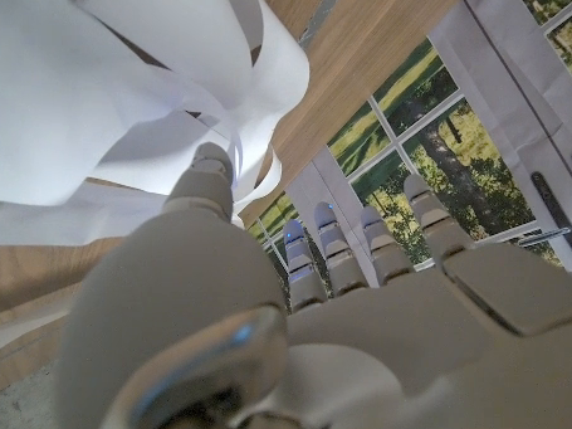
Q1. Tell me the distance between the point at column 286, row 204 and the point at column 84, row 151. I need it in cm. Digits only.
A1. 53.4

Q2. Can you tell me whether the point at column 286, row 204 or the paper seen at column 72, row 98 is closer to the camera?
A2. paper seen at column 72, row 98

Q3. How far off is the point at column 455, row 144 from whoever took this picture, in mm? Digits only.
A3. 403

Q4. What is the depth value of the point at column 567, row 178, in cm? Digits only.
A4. 31.5

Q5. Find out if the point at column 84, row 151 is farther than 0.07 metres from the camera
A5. Yes

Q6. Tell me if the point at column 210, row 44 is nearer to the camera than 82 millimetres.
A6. No

